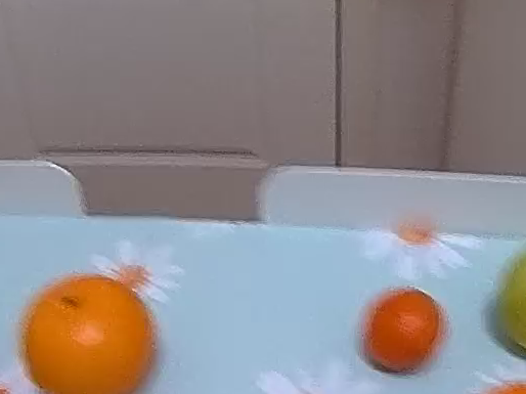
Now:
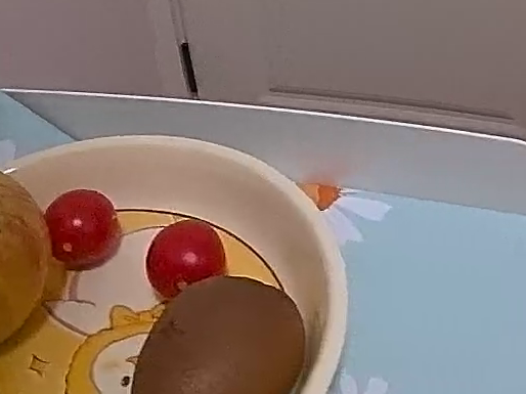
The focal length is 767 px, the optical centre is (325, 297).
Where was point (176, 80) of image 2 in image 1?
out of view
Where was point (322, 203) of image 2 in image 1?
out of view
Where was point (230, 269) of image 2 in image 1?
out of view
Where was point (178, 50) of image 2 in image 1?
out of view
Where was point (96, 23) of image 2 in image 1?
out of view
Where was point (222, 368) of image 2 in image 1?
out of view
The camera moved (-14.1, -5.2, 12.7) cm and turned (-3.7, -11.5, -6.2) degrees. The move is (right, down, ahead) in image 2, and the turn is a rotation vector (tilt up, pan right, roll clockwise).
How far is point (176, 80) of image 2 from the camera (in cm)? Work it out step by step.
Same point in image 1: out of view, so can't triangulate
Estimated depth ≈ 142.3 cm
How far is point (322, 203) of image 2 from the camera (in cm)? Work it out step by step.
Same point in image 1: out of view, so can't triangulate
Estimated depth ≈ 32.7 cm
